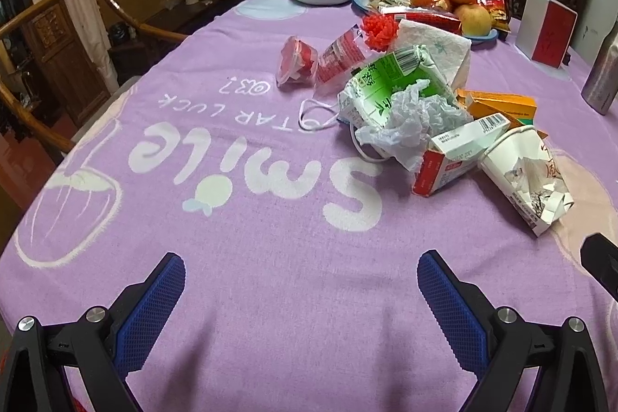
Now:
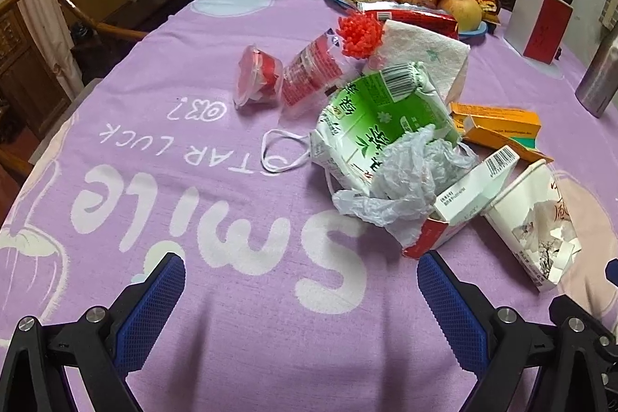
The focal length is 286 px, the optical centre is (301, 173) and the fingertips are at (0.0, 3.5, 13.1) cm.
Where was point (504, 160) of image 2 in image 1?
[496, 122]
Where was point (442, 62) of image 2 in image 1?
[448, 53]
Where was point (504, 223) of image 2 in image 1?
[496, 169]
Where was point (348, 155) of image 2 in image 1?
[368, 112]
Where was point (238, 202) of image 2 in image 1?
[279, 149]
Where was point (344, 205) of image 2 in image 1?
[363, 136]
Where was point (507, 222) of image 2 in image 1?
[499, 167]
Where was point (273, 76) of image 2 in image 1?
[310, 61]
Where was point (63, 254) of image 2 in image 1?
[118, 188]
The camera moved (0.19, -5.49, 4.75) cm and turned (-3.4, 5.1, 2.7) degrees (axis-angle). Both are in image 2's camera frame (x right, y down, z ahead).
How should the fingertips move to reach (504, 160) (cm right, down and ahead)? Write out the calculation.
In image 1: (496, 122)
Lens distortion: too large to triangulate
Depth by eye: about 16.7 cm
Right of the camera: about 14.6 cm
Down from the camera: about -0.9 cm
From the fingertips = (right, down, depth) - fingertips = (14.6, -0.9, 16.7) - (0.0, 3.5, 13.1) = (14.6, -4.4, 3.6) cm
Would closing now pinch that exact spot? no
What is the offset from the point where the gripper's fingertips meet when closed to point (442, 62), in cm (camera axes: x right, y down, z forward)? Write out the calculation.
In image 1: (448, 53)
Lens distortion: too large to triangulate
Depth by eye: about 23.5 cm
Right of the camera: about 13.6 cm
Down from the camera: about -10.7 cm
From the fingertips = (right, down, depth) - fingertips = (13.6, -10.7, 23.5) - (0.0, 3.5, 13.1) = (13.6, -14.2, 10.4) cm
Would closing now pinch that exact spot? no
